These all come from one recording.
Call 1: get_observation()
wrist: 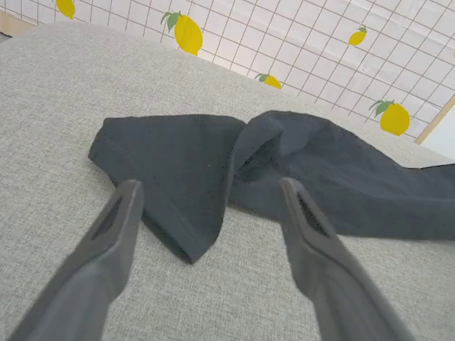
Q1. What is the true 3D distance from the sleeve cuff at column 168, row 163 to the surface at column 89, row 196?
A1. about 5.4 centimeters

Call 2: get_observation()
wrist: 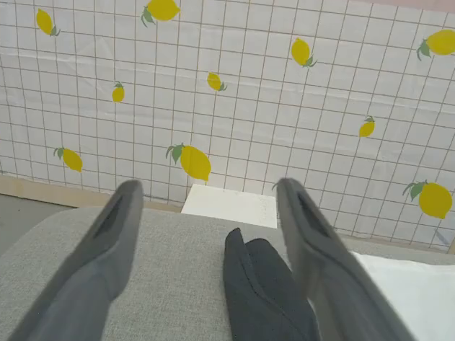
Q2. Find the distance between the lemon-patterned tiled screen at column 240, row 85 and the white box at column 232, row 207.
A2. about 28.7 centimeters

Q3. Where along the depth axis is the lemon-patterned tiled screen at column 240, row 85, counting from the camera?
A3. about 82.1 centimeters

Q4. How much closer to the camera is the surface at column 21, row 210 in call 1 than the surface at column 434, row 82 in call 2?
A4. 60.2 centimeters

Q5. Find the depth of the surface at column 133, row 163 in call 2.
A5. about 92.6 centimeters

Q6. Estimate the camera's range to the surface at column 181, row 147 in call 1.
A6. about 23.7 centimeters

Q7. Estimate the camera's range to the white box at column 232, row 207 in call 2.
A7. about 86.1 centimeters

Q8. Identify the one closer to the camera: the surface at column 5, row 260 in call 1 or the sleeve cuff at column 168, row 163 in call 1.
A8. the surface at column 5, row 260 in call 1

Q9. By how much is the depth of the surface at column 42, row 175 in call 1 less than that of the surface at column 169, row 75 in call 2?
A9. 61.6 centimeters

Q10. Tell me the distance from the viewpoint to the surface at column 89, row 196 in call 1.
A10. about 20.8 centimeters

